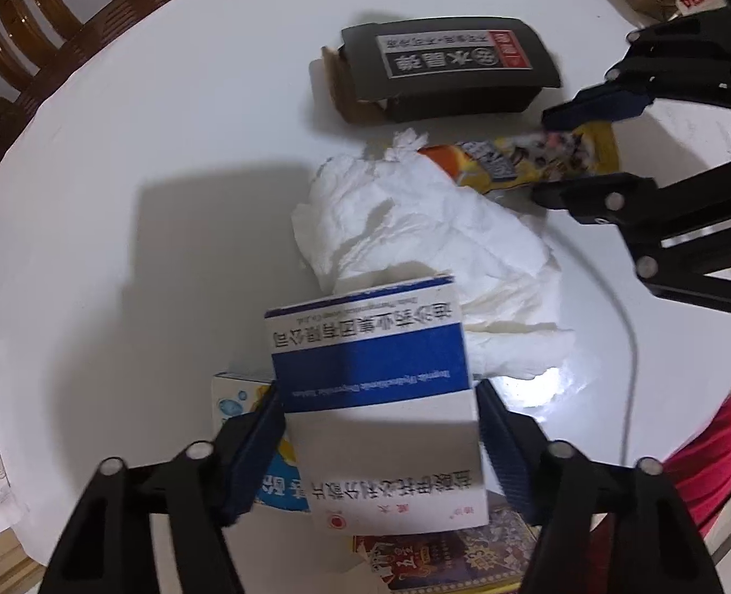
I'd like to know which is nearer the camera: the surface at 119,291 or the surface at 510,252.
The surface at 510,252.
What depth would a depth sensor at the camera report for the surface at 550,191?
About 0.117 m.
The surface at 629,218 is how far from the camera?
About 0.080 m.
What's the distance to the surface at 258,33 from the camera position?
About 0.146 m.
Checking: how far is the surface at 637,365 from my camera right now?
About 0.132 m.
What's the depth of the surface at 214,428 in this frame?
About 0.124 m.
